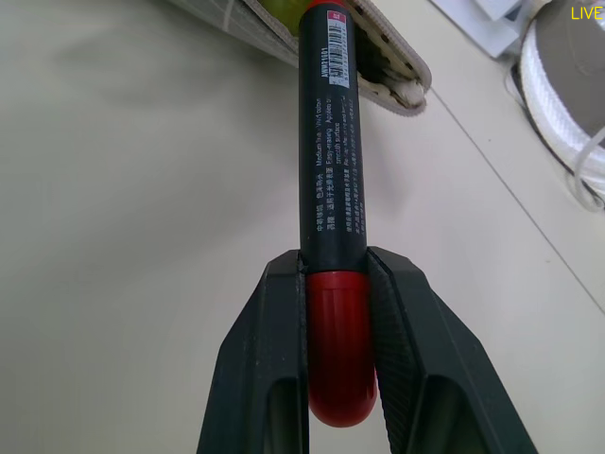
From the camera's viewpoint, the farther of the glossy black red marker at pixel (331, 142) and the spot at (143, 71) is the spot at (143, 71).
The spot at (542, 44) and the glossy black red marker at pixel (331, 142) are 0.313 m apart.
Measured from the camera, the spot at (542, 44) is 0.305 m away.
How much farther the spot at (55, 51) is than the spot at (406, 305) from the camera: 0.095 m.
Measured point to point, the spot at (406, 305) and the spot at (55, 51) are 0.183 m apart.
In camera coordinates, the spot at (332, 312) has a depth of 0.081 m.
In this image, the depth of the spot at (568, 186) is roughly 0.322 m.
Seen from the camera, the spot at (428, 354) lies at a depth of 0.060 m.
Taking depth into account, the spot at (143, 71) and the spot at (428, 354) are 0.178 m apart.
